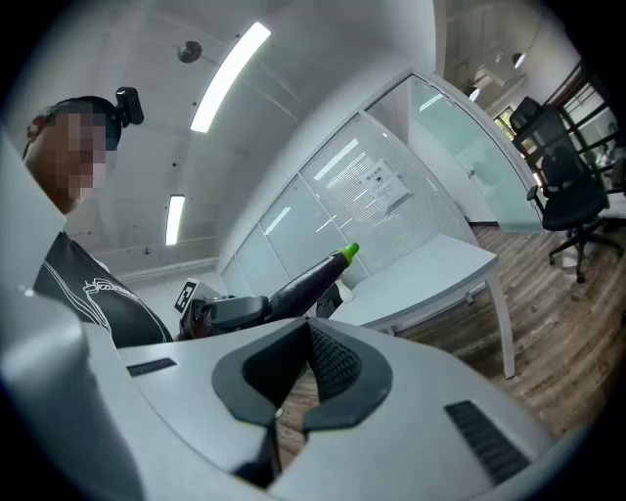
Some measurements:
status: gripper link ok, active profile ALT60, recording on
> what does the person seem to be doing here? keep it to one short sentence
they seem to be handling an eggplant with a gripper next to a white table.
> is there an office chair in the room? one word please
yes
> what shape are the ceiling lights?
long thin rectangles
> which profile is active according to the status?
ALT60
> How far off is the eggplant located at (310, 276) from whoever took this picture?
0.18 m or so.
